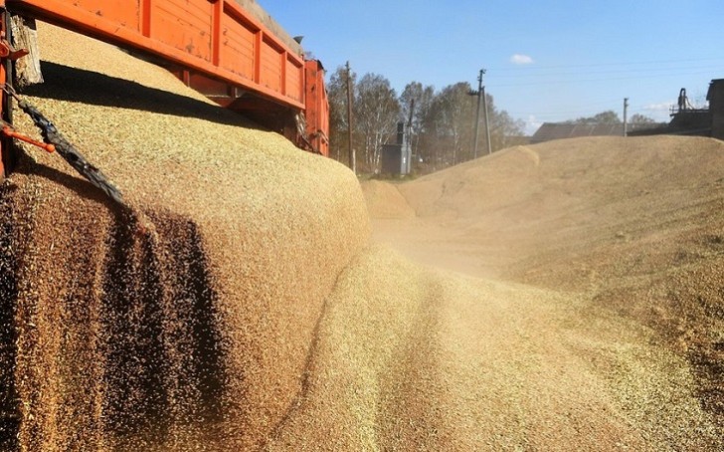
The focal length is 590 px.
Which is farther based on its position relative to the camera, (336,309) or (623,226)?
(623,226)

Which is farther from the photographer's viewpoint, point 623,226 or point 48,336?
point 623,226

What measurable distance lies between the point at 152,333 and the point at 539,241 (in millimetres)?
8831

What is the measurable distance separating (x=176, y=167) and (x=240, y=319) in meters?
0.81

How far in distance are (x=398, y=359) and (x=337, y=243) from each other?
0.88 meters

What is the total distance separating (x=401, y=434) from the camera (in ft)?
9.38

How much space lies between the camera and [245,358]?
8.13ft

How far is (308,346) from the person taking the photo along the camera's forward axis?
3.06 metres

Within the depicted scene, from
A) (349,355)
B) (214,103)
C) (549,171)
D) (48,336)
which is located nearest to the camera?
(48,336)

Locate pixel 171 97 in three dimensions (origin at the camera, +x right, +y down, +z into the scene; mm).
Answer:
(-1454, -983, 4516)

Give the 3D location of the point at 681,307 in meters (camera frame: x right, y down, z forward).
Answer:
(2.57, 0.65, 4.76)

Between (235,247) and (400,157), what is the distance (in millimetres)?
32219

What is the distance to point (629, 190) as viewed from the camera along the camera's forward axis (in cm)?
1303

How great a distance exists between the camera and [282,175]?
11.5 ft

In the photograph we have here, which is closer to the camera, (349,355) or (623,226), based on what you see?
(349,355)

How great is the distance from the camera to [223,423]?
96.4 inches

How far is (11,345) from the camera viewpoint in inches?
86.4

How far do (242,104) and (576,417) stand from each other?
13.9 feet

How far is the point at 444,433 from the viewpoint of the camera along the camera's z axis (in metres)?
2.89

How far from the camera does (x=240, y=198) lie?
9.14 ft

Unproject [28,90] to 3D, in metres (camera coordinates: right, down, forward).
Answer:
(-1.64, -0.67, 2.90)

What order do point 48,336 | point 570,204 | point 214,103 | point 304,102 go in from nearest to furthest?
point 48,336, point 214,103, point 304,102, point 570,204

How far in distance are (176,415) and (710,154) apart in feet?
46.5
